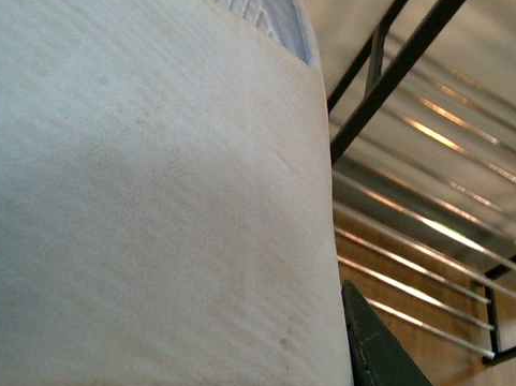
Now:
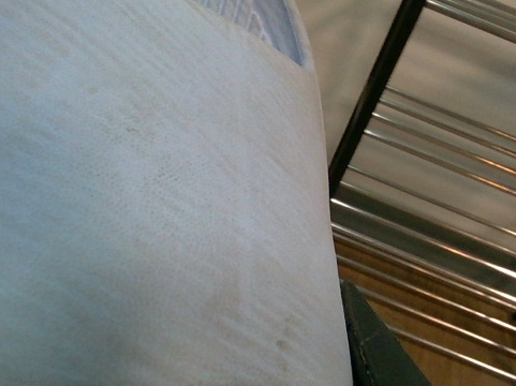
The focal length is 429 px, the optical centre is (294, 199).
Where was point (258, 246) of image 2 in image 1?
moved
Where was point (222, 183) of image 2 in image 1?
moved
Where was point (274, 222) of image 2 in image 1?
moved
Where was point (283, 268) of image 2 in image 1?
moved
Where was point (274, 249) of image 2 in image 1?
moved
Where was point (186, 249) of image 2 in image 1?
moved
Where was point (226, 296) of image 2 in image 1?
moved
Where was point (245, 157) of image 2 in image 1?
moved
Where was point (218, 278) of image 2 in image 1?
moved
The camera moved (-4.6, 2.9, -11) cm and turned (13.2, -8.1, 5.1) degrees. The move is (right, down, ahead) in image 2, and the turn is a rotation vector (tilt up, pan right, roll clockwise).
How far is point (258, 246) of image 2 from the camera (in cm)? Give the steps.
In image 1: it moved, so can't triangulate
Depth by eye ≈ 6.5 cm
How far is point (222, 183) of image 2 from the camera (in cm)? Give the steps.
In image 1: it moved, so can't triangulate
Depth by eye ≈ 6.5 cm
